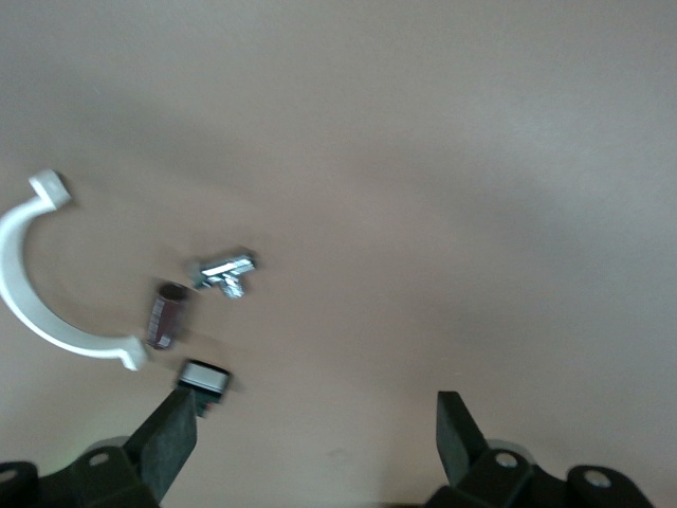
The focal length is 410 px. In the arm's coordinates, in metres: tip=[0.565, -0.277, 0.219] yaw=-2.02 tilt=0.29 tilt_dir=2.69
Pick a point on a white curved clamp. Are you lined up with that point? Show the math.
White curved clamp: at (32, 302)
Spot straight below the gripper: (329, 234)
Gap right in the image ≈ -0.293 m
Gap up in the image ≈ -0.064 m
Image right, in the arm's axes = (cos(yaw), sin(yaw)) = (cos(-2.02), sin(-2.02)) = (-0.434, -0.901)
Image up, in the arm's axes = (-sin(yaw), cos(yaw)) = (0.901, -0.434)
Move = gap right × image right + gap up × image up = -0.293 × (-0.434, -0.901) + (-0.064) × (0.901, -0.434) = (0.069, 0.292) m
New position = tip + move = (0.565, -0.277) + (0.069, 0.292) = (0.634, 0.015) m
Distance to move = √(0.069² + 0.292²) = 0.300 m
Lined up (within 0.02 m)? 0.300 ≥ 0.02, so no
